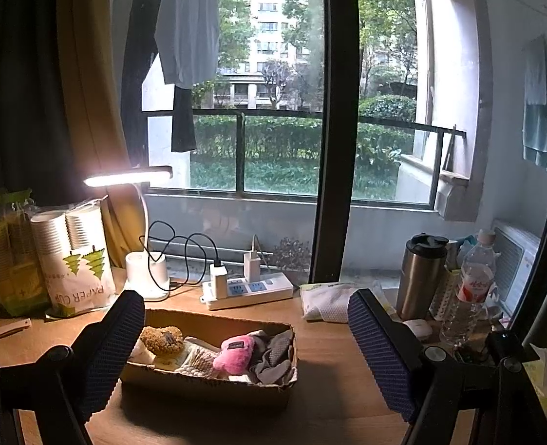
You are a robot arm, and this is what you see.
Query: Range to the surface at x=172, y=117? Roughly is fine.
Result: The surface at x=172, y=117 appears at a camera distance of 705 millimetres.
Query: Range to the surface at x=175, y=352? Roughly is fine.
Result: The surface at x=175, y=352 appears at a camera distance of 402 millimetres.
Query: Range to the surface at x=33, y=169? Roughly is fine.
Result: The surface at x=33, y=169 appears at a camera distance of 508 millimetres.
